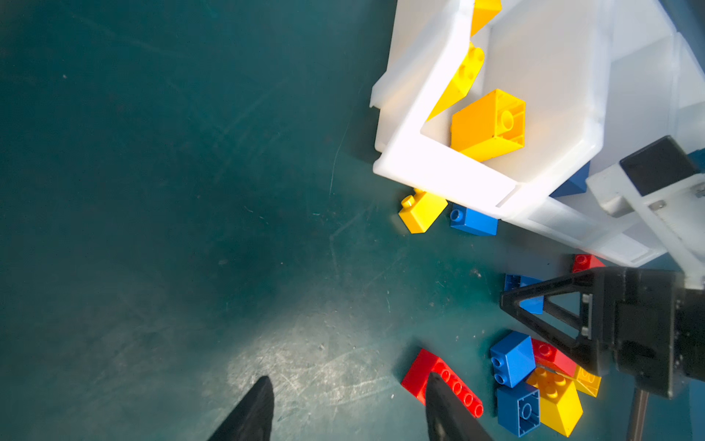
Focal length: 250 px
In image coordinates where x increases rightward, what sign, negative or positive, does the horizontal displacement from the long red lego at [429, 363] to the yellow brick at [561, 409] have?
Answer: Positive
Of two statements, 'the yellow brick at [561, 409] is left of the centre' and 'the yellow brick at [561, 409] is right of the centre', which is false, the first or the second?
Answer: The first
